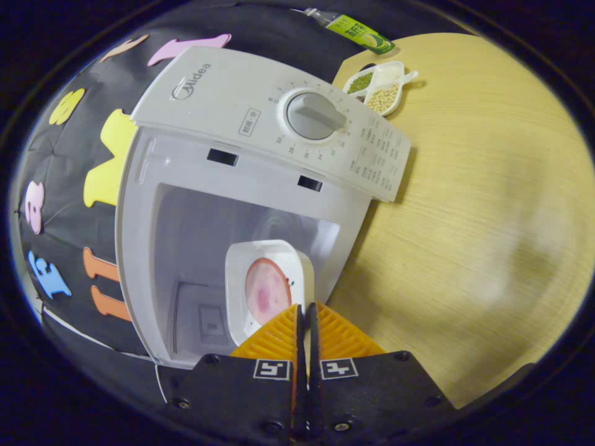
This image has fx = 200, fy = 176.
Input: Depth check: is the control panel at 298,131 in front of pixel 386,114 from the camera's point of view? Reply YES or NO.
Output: YES
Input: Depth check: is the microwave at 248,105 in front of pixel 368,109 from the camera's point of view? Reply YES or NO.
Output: YES
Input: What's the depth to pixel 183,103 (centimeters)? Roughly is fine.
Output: 8
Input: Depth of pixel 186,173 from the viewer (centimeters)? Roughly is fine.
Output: 12
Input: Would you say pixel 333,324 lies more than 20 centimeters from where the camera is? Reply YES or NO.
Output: NO
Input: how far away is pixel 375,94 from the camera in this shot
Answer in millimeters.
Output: 243
